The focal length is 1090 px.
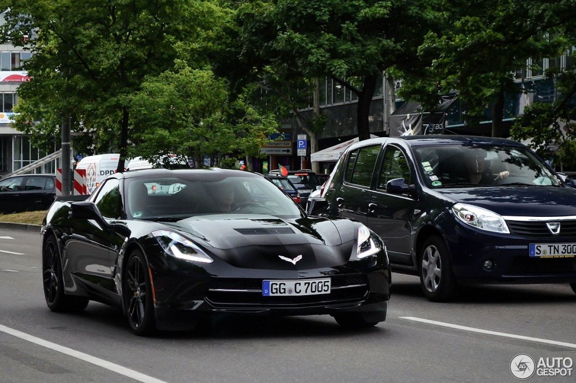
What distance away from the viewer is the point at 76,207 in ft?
28.8

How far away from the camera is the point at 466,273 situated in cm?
1018

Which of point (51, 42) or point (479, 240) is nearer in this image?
point (479, 240)

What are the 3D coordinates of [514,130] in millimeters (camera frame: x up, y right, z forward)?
(1138, 4206, 20188)

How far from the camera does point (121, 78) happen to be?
32.6m

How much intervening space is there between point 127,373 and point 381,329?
8.64 feet

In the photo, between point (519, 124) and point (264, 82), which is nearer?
point (519, 124)

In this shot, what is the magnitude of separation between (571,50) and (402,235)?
24.0 m

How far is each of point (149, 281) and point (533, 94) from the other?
31.3 meters

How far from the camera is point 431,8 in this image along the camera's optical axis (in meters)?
29.2

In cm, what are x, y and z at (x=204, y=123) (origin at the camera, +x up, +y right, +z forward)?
(200, -246, 3175)

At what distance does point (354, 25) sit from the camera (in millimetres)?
29812

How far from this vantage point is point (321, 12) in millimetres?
29797

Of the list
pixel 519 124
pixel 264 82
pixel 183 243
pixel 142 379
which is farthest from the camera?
pixel 264 82

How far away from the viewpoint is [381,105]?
50.6 m

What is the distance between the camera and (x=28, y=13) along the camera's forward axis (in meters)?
31.9

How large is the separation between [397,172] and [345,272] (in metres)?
4.28

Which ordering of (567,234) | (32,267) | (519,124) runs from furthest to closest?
(519,124)
(32,267)
(567,234)

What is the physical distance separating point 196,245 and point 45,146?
66381mm

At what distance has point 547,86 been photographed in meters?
36.3

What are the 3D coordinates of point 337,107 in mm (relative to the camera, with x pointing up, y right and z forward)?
(4344, 2567, 56031)

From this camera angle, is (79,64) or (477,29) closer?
(477,29)

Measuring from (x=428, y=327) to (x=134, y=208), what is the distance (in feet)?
8.20
